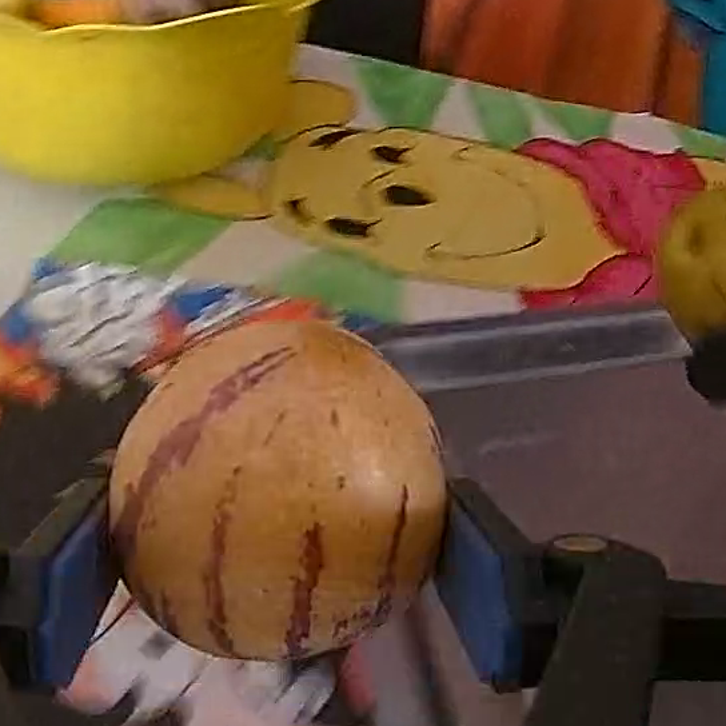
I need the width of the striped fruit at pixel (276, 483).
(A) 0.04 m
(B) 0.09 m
A
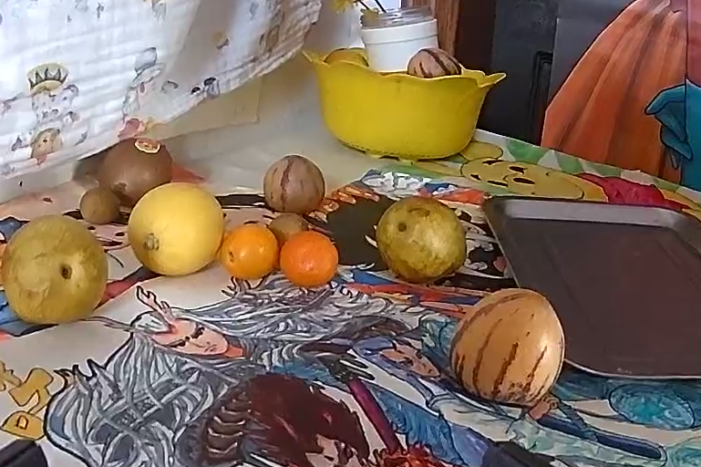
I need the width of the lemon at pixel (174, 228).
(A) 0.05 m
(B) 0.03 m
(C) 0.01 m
A
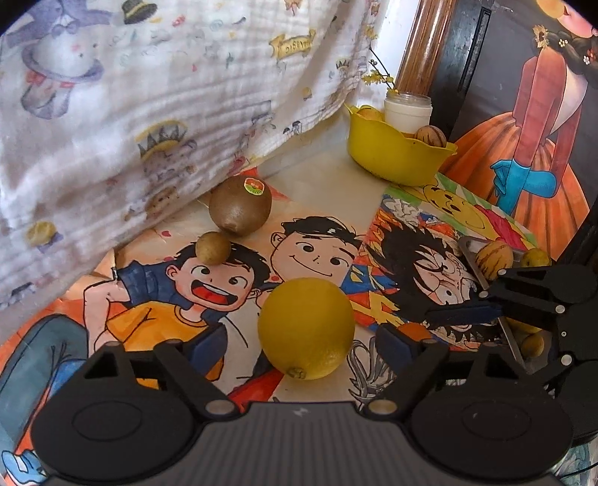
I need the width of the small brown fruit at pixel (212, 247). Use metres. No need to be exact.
0.03 m.
